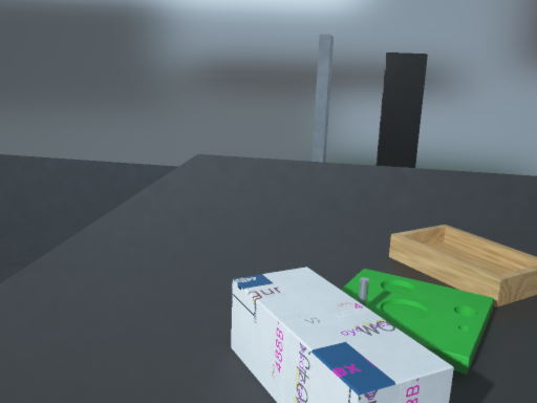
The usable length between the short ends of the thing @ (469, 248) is 0.097 meters.
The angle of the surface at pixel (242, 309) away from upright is 0 deg.
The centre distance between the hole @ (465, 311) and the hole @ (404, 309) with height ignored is 0.040 meters.
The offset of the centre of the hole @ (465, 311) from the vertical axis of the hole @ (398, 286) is 0.051 meters.
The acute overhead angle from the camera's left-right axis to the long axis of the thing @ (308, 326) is 63 deg.
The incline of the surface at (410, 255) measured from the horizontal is 90 deg.
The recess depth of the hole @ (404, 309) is 0.003 meters.
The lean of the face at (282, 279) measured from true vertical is 90 deg.
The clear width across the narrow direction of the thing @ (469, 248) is 0.054 meters.
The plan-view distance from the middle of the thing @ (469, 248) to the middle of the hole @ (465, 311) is 0.098 meters.
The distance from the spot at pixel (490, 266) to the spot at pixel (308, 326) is 0.250 meters.
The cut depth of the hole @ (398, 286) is 0.004 meters.
